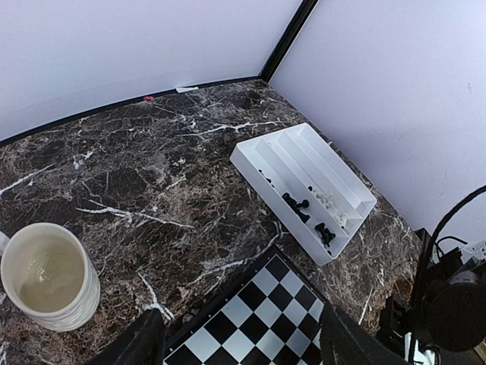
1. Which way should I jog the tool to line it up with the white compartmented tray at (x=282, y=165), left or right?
right
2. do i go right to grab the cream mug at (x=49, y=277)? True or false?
false
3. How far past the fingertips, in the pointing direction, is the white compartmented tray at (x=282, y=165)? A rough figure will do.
around 41 centimeters
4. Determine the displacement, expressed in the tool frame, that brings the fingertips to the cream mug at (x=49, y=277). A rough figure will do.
left 22 centimeters, down 11 centimeters and forward 11 centimeters
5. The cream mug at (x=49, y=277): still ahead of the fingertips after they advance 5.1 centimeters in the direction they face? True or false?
true
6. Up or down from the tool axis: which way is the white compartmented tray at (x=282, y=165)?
down
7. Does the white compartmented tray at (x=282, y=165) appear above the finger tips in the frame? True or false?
true
